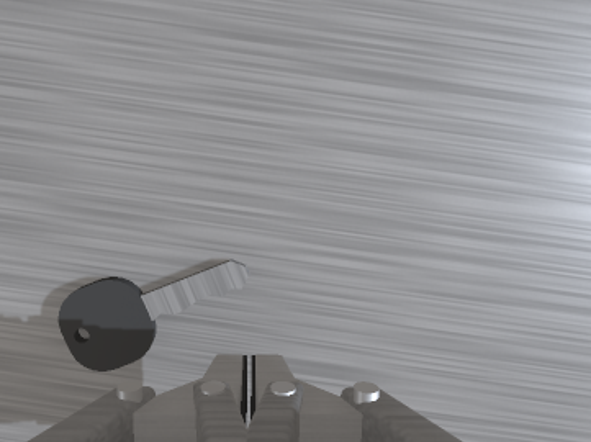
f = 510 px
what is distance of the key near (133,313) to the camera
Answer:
about 5.1 inches
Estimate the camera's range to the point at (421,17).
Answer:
about 5.0 inches
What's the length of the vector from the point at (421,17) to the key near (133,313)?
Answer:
about 4.1 inches
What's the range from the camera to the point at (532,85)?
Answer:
about 5.2 inches
